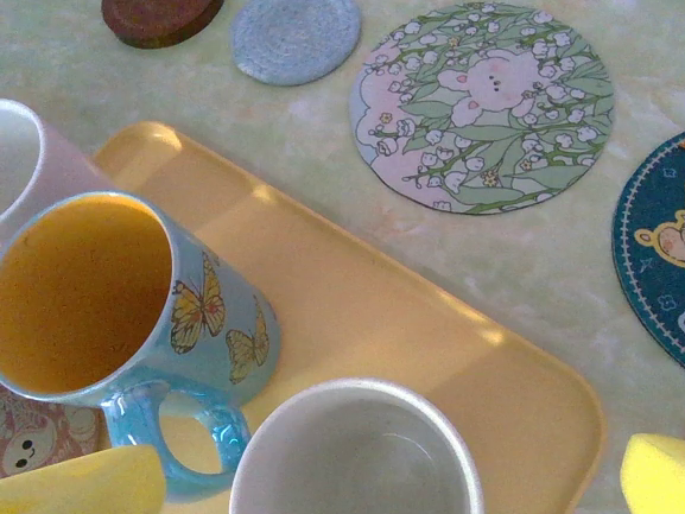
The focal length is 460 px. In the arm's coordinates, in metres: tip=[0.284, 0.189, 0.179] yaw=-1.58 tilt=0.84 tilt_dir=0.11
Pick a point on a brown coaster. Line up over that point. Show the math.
Brown coaster: at (146, 21)
Going straight down, the gripper lands at: (433, 470)
Gap right in the picture ≈ -0.215 m
Gap up in the picture ≈ 0.351 m
Picture right, in the arm's axes = (cos(yaw), sin(yaw)) = (cos(-1.58), sin(-1.58)) = (-0.009, -1.000)
Picture up, in the arm's axes = (-sin(yaw), cos(yaw)) = (1.000, -0.009)
Move = gap right · picture right + gap up · picture up = -0.215 · (-0.009, -1.000) + 0.351 · (1.000, -0.009) = (0.353, 0.212) m
New position = tip + move = (0.284, 0.189) + (0.353, 0.212) = (0.637, 0.401) m
Distance to move = √(0.353² + 0.212²) = 0.412 m
Lined up already (within 0.02 m)? 0.412 ≥ 0.02, so no
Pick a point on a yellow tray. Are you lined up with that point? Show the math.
Yellow tray: at (357, 315)
Going straight down, the gripper lands at: (433, 470)
Gap right in the picture ≈ -0.039 m
Gap up in the picture ≈ 0.088 m
Picture right, in the arm's axes = (cos(yaw), sin(yaw)) = (cos(-1.58), sin(-1.58)) = (-0.009, -1.000)
Picture up, in the arm's axes = (-sin(yaw), cos(yaw)) = (1.000, -0.009)
Move = gap right · picture right + gap up · picture up = -0.039 · (-0.009, -1.000) + 0.088 · (1.000, -0.009) = (0.088, 0.038) m
New position = tip + move = (0.284, 0.189) + (0.088, 0.038) = (0.372, 0.227) m
Distance to move = √(0.088² + 0.038²) = 0.096 m
Lined up (within 0.02 m)? 0.096 ≥ 0.02, so no
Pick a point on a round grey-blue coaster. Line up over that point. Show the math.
Round grey-blue coaster: at (291, 39)
Going straight down, the gripper lands at: (433, 470)
Gap right in the picture ≈ -0.089 m
Gap up in the picture ≈ 0.313 m
Picture right, in the arm's axes = (cos(yaw), sin(yaw)) = (cos(-1.58), sin(-1.58)) = (-0.009, -1.000)
Picture up, in the arm's axes = (-sin(yaw), cos(yaw)) = (1.000, -0.009)
Move = gap right · picture right + gap up · picture up = -0.089 · (-0.009, -1.000) + 0.313 · (1.000, -0.009) = (0.314, 0.086) m
New position = tip + move = (0.284, 0.189) + (0.314, 0.086) = (0.598, 0.275) m
Distance to move = √(0.314² + 0.086²) = 0.326 m
Lined up already (within 0.02 m)? 0.326 ≥ 0.02, so no
